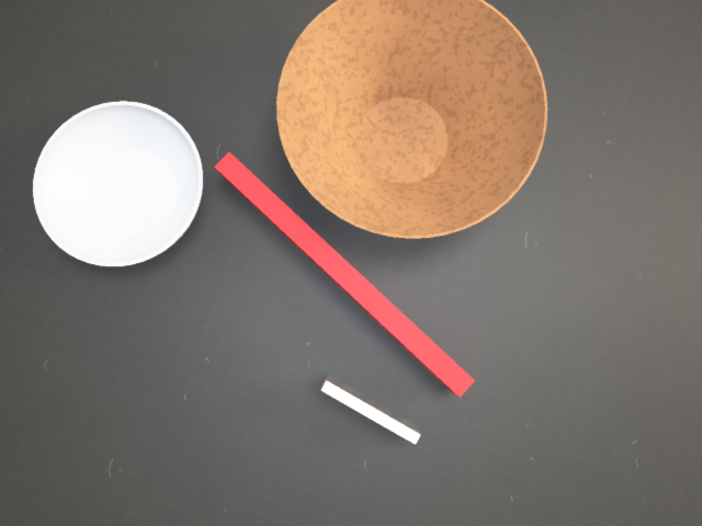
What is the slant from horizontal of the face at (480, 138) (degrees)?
49
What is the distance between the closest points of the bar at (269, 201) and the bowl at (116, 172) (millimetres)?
6
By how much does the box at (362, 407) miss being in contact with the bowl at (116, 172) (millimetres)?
97
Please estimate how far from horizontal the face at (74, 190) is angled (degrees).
36
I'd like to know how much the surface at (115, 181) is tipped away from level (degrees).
0
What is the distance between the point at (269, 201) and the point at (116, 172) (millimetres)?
88
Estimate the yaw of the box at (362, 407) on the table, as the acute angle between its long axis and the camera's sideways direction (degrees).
29
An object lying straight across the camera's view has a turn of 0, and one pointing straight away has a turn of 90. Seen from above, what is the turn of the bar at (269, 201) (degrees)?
43
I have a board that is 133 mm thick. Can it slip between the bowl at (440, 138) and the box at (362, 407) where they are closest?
No
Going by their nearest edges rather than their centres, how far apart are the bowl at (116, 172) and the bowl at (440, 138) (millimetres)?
49
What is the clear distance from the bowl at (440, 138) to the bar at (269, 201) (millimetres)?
22
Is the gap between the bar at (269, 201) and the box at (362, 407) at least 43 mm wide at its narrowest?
No
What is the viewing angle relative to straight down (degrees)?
7
